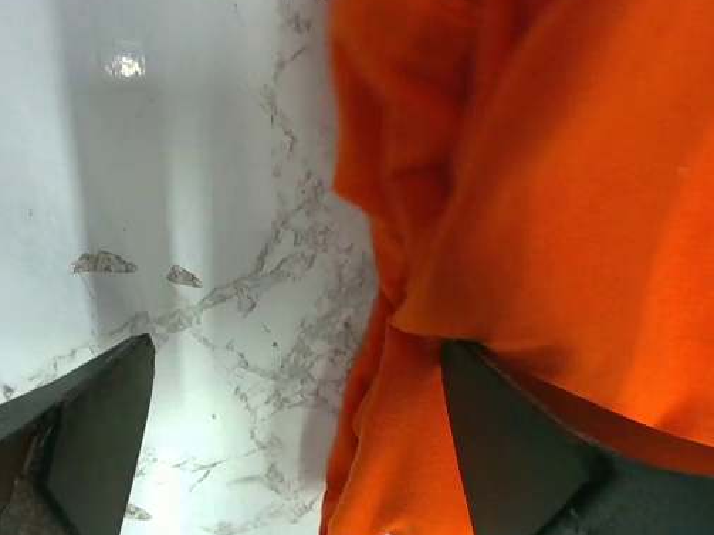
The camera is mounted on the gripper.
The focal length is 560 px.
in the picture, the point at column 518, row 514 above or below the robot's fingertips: Below.
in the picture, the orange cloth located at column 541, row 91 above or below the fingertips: Above.
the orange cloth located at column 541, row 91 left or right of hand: Right.
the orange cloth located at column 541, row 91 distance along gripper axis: 15 millimetres.
